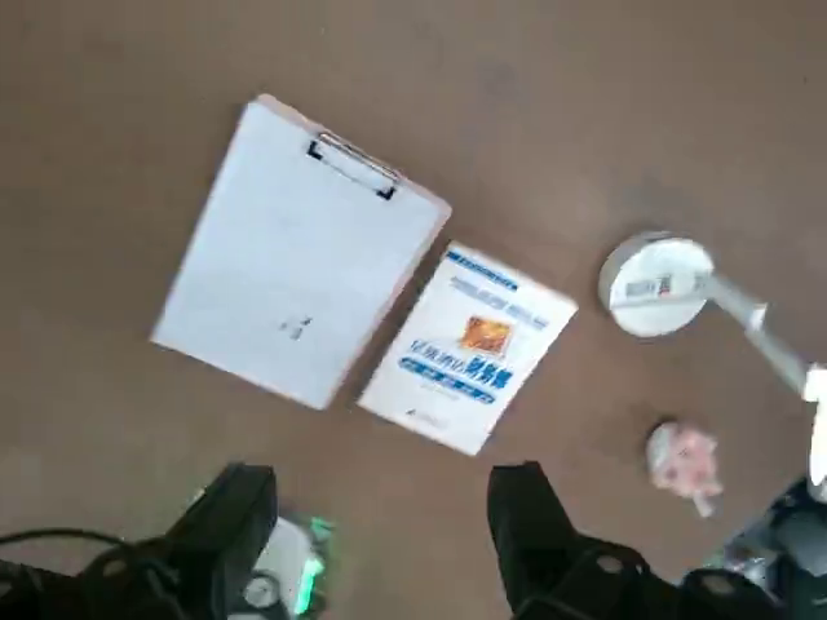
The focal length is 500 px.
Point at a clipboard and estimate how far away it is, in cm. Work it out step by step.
Pixel: (312, 235)
Edges: (202, 213), (381, 319)
Size in pixels = √((381 − 202)² + (319 − 213)²) = 208 px
Physical size ≈ 22.3 cm
Distance = focal length × physical size / size in pixels = 500 × 22.3 / 208 = 53.6 cm
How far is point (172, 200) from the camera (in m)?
0.516
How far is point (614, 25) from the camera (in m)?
0.464
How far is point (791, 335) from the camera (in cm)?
63.2
